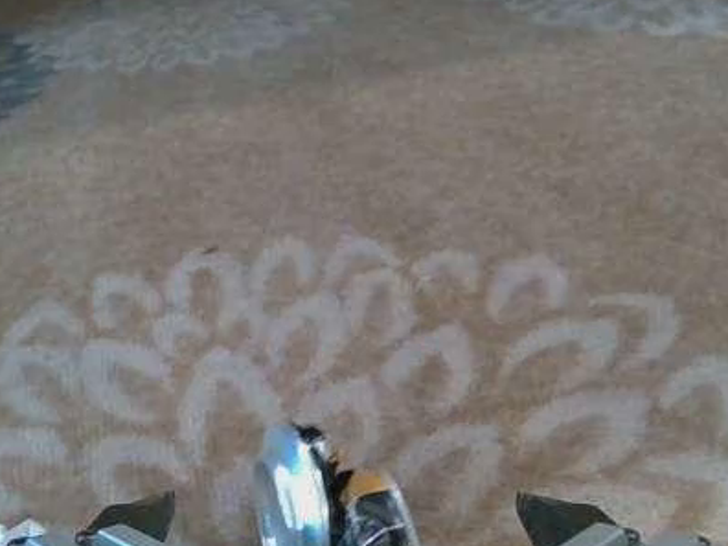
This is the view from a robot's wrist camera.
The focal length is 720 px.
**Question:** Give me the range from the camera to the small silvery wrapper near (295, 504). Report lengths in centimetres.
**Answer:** Around 19.2 centimetres.

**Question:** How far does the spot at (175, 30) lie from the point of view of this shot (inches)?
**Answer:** Close to 28.1 inches.

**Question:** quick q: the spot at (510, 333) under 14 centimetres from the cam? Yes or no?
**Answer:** No.

